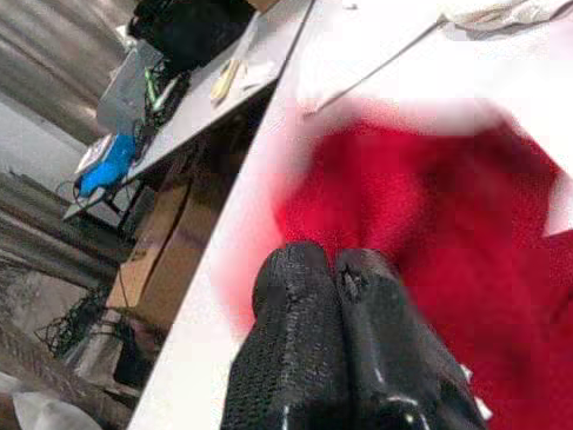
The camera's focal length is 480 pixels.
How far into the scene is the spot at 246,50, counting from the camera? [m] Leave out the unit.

1.054

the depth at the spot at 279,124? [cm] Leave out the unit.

71.6

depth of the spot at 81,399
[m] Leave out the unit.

1.104

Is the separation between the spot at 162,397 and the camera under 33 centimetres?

no

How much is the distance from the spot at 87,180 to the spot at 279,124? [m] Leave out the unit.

0.883

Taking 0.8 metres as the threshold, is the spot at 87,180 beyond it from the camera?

yes

